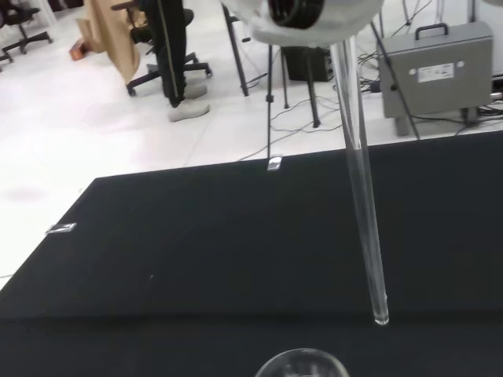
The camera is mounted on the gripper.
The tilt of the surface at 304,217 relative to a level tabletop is 0°.
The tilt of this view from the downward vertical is 59°.
